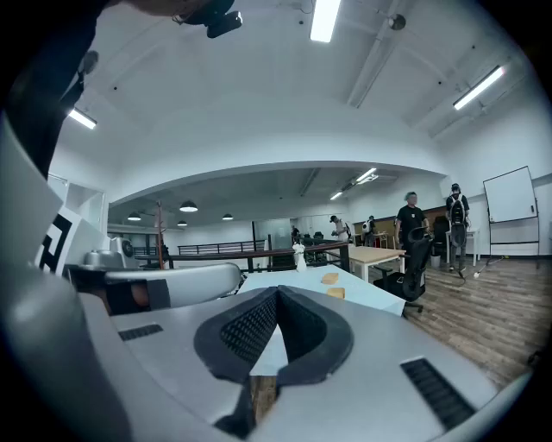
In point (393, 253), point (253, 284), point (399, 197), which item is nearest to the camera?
point (253, 284)

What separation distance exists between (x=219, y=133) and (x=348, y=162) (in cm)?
204.5

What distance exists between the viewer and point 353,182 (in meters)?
4.456

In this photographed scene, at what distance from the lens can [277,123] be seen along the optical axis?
1.745m

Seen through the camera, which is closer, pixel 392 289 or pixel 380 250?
pixel 392 289

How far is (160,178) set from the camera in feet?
5.571

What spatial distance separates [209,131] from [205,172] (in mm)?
750

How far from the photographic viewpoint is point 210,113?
5.682ft

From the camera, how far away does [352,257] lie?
5.543ft

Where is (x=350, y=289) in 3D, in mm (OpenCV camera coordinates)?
(487, 459, 759)

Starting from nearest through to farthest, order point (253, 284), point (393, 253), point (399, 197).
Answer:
1. point (253, 284)
2. point (393, 253)
3. point (399, 197)

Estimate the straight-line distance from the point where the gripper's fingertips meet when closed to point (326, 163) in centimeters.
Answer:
200.3

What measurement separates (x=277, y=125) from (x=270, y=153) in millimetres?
528

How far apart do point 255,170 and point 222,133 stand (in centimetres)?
84.6

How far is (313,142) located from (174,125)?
2.525 meters

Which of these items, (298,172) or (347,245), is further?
(298,172)

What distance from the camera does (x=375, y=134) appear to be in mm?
1743

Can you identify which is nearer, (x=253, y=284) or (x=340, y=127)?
(x=253, y=284)

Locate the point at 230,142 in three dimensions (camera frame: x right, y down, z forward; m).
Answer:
(-0.710, -1.189, 1.718)

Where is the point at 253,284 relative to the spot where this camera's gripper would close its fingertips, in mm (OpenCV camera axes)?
(-211, 494, 957)

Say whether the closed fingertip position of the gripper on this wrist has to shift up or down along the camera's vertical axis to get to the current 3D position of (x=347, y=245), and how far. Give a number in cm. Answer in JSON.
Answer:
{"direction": "down", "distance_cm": 26.7}

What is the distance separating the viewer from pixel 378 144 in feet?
5.634

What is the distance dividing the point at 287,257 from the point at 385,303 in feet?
21.957

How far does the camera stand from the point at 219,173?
178.6 centimetres

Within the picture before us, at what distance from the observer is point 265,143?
1.712 metres

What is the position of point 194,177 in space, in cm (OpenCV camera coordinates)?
(-128.0, -67.5, 174.7)

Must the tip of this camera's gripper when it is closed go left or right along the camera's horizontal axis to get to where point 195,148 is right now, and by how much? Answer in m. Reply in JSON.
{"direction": "left", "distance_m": 1.313}
